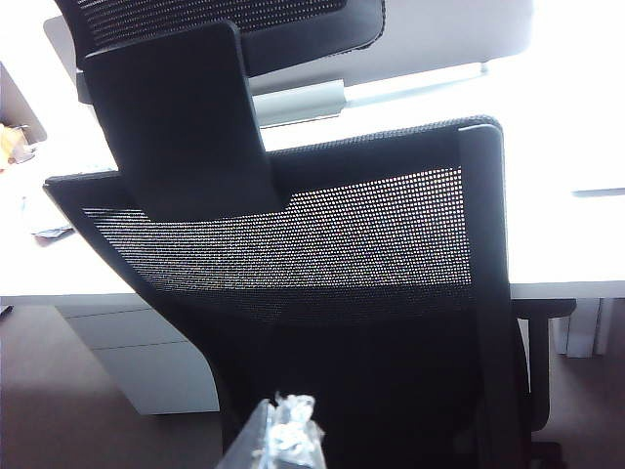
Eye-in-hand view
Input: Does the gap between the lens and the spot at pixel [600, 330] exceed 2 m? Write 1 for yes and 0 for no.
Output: 0
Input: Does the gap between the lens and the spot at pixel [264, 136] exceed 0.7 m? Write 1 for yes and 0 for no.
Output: 1
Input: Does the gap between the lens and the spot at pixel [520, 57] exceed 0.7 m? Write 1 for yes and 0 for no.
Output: 1
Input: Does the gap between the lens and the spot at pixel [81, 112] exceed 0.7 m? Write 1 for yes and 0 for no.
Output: 1
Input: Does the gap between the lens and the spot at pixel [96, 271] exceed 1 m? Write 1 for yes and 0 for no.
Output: 0
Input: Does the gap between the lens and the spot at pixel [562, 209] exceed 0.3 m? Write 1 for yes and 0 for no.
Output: 1
